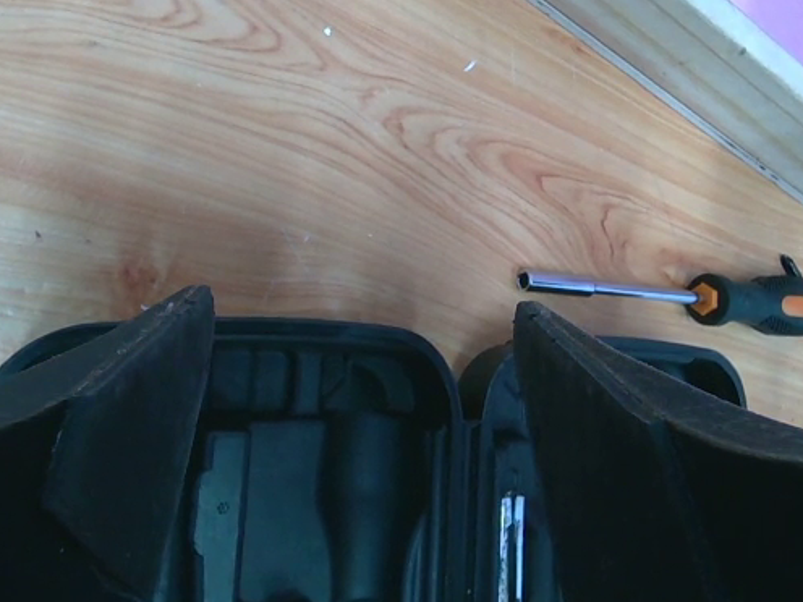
(1) lateral offset of the screwdriver at [787, 306] from the gripper fingers? Roughly is fine.
Solution: right 20 cm
(2) Forward gap along the tool axis between gripper tips and the screwdriver at [787, 306]? Roughly is fine.
Solution: approximately 9 cm
